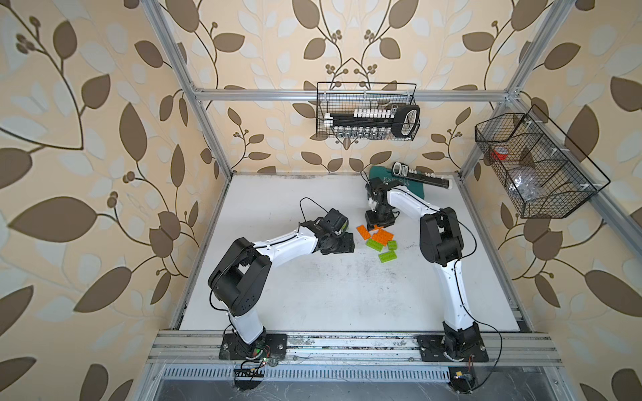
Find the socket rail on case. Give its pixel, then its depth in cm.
(399, 169), 116.0 cm
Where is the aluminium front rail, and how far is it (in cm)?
(381, 349), 76.6 cm
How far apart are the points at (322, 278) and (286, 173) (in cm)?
57.3
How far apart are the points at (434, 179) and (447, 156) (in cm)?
15.5
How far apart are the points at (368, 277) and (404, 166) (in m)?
0.56
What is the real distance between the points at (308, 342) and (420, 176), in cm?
81.6
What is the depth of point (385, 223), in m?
0.94
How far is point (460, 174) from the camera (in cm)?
125.0
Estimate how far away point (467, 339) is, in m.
0.65
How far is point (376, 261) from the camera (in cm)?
94.1
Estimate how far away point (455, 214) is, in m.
0.63
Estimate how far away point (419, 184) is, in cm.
112.8
